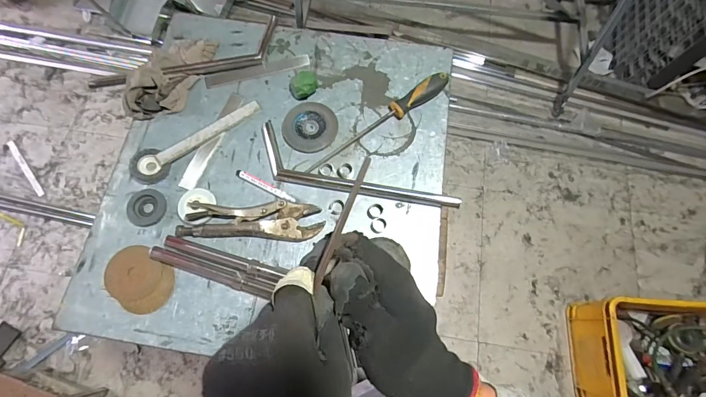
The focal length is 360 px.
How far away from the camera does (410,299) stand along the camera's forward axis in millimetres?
285

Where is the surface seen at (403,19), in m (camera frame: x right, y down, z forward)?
(0.261, -0.929, 1.885)

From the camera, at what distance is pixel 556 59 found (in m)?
1.850

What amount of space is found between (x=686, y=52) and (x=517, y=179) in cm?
86.7

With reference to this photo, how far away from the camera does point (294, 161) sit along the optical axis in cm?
62.0

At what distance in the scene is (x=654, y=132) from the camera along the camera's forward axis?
1.712 meters

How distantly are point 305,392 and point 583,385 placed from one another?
4.729 ft

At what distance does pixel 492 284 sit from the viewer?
1.432m

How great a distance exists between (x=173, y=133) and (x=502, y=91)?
1549mm

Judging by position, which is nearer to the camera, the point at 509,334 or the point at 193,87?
the point at 193,87

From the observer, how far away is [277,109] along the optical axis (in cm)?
65.6

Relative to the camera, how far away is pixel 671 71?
1.619 meters

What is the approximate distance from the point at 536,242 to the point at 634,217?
0.456 m

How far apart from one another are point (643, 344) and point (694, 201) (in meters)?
0.727

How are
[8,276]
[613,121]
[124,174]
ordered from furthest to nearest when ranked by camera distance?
1. [613,121]
2. [8,276]
3. [124,174]

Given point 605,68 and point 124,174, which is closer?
point 124,174

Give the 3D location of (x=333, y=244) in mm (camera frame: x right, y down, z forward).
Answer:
(-15, 35, 277)

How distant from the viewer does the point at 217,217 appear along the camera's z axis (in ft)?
1.916

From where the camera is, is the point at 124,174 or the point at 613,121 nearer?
the point at 124,174

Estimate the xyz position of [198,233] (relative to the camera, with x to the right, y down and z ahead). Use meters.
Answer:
(-0.239, 0.054, 0.563)

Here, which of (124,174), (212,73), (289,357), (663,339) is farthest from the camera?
(663,339)

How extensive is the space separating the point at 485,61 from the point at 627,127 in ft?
2.424

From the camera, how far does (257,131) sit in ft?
2.114
